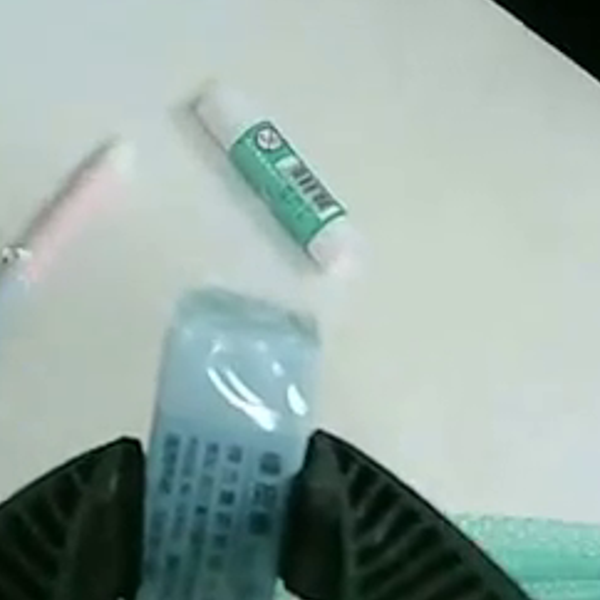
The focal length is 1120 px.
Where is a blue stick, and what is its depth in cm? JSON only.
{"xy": [207, 598], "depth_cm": 13.9}
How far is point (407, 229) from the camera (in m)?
0.429
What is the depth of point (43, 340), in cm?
38.1
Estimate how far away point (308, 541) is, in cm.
12.9
